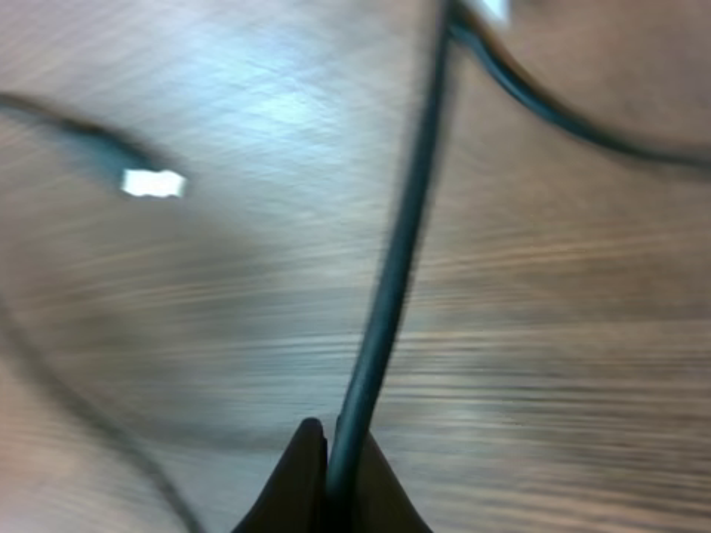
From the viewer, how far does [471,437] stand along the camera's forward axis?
12.2cm

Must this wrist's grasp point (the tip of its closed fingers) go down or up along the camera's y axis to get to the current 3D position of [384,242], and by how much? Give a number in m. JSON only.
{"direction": "up", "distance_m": 0.040}

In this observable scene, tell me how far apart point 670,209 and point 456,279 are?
0.04 meters

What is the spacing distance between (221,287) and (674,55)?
0.12 metres

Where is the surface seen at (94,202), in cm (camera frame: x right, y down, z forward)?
(-8.3, -2.0, 14.8)

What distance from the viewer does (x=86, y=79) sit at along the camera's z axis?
13.2 centimetres

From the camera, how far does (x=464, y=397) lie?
0.12 m

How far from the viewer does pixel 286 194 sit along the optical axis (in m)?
0.12

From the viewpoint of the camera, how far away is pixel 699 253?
0.291 feet

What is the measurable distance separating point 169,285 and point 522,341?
10.3 cm

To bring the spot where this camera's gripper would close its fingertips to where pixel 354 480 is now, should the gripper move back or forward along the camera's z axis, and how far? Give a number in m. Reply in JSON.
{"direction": "back", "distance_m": 0.027}

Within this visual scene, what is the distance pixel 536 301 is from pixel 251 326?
0.258 ft

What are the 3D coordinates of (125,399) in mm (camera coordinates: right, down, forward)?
(-88, 51, 179)

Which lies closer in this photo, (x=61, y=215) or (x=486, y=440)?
(x=486, y=440)

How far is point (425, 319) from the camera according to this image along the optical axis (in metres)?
0.12

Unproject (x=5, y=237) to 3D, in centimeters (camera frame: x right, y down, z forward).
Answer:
(-13.3, -1.1, 17.5)

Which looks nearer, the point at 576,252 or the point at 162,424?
the point at 576,252

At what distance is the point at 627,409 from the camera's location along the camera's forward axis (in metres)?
0.10

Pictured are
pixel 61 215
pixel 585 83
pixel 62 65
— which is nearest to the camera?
pixel 585 83

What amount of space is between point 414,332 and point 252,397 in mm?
62

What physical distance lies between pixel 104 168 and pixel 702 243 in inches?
5.91

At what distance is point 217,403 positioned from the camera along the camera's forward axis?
0.16 meters

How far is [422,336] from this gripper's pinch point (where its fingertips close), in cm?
3.6

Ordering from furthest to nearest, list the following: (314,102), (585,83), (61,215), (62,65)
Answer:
1. (61,215)
2. (62,65)
3. (314,102)
4. (585,83)

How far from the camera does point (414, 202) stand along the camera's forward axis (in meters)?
0.11

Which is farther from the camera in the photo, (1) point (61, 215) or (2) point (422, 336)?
(1) point (61, 215)

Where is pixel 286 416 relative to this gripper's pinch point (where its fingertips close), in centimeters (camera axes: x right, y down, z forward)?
(-1.7, 1.2, 5.2)
